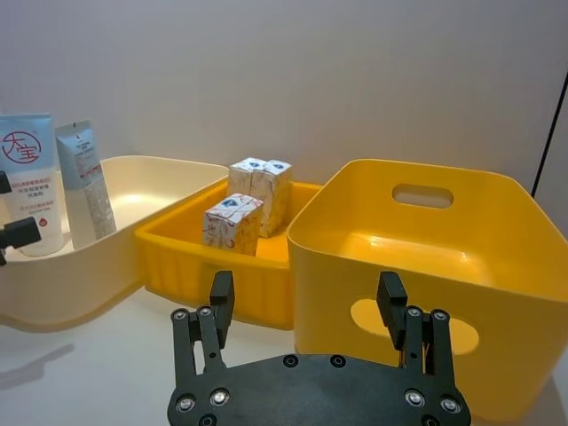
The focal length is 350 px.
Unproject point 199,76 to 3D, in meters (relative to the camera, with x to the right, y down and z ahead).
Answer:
(-0.135, -0.214, 0.547)

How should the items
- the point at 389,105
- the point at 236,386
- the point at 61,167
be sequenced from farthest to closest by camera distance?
the point at 389,105 > the point at 61,167 > the point at 236,386

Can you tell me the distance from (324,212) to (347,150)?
0.533ft

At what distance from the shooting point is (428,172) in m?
0.467

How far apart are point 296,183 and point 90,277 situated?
12.12 inches

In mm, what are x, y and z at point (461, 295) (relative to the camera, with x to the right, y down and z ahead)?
(106, 50, 209)

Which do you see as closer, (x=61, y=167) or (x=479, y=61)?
(x=61, y=167)

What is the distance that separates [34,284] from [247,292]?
185 millimetres

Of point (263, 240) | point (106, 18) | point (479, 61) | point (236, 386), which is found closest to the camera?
point (236, 386)

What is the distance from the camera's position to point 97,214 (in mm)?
383

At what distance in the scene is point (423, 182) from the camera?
47.3 centimetres

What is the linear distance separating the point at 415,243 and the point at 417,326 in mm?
375

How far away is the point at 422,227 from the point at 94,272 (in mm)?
408

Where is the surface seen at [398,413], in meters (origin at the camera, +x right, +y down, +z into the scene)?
(0.034, 0.060, 0.104)

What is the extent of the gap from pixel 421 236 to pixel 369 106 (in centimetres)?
19.5

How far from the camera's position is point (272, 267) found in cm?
30.7

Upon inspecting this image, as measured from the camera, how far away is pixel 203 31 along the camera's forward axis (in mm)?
518

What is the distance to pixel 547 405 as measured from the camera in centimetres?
26.6

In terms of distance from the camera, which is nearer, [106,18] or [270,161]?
[270,161]

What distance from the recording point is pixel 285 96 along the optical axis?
0.507m

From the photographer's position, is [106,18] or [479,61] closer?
[479,61]

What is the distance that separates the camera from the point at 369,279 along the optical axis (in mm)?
229

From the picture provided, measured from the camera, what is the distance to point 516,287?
13.42 inches
